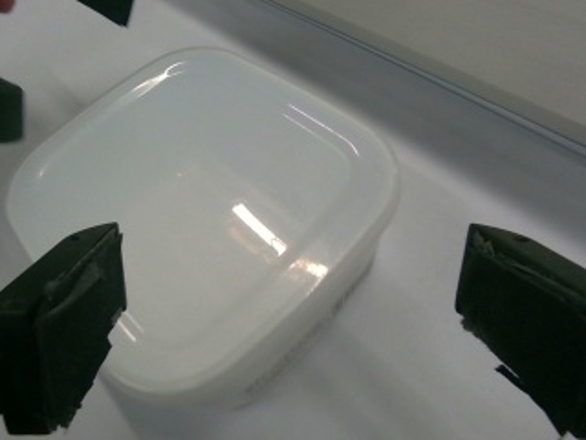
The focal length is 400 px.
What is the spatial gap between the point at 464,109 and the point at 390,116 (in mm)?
38

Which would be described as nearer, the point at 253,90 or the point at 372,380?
the point at 372,380

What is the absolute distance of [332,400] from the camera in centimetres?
15.5

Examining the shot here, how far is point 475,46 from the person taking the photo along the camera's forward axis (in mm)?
223

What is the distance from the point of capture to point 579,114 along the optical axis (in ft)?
0.631

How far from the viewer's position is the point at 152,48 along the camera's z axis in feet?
0.936

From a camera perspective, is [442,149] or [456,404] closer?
[456,404]

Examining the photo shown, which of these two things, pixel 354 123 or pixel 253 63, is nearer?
pixel 354 123

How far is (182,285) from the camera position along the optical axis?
0.608ft

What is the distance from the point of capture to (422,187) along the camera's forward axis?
20.0cm

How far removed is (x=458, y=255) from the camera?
18.0 cm

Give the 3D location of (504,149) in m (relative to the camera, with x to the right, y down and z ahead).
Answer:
(0.104, -0.035, 0.206)

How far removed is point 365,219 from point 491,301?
4.29 inches

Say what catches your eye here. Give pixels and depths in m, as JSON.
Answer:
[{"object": "container", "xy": [207, 211], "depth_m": 0.205}]

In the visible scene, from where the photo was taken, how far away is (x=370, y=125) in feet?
0.737

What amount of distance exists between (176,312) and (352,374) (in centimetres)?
8.1

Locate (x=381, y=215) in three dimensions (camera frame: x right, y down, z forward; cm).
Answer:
(4.2, -0.2, 19.4)

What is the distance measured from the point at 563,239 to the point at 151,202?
0.641 ft
